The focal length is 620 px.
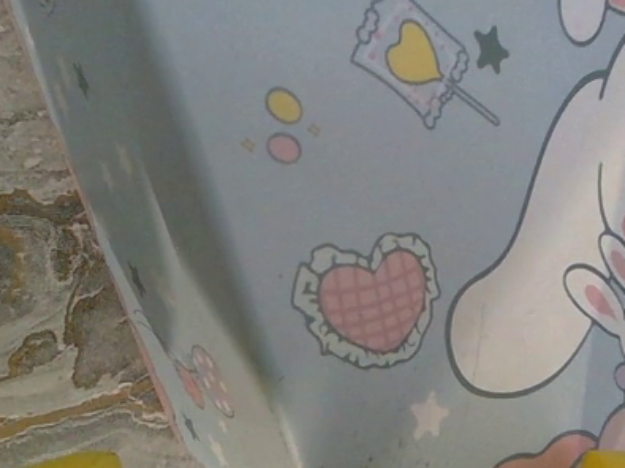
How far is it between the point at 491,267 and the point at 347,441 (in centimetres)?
2.9

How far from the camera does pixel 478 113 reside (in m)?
0.076

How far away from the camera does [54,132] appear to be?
12.2 cm

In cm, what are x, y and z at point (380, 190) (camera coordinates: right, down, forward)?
(0.8, -0.5, 6.9)

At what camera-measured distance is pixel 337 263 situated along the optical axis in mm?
67

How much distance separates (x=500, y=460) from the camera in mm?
81

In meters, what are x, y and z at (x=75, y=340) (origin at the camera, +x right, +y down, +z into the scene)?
(-0.047, 0.021, 0.125)

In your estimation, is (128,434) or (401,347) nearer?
(401,347)

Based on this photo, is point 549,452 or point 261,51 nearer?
point 261,51

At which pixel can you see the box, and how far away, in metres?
(459, 190), 0.075 metres

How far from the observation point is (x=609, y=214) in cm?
9.1

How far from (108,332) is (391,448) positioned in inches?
3.02

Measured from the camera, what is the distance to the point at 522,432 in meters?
0.083

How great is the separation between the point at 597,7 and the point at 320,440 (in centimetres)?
7.0

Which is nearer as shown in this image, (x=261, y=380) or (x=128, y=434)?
(x=261, y=380)

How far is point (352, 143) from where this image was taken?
0.219 ft

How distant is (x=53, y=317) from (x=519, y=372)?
0.089 m

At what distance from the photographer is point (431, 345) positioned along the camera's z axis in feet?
0.243
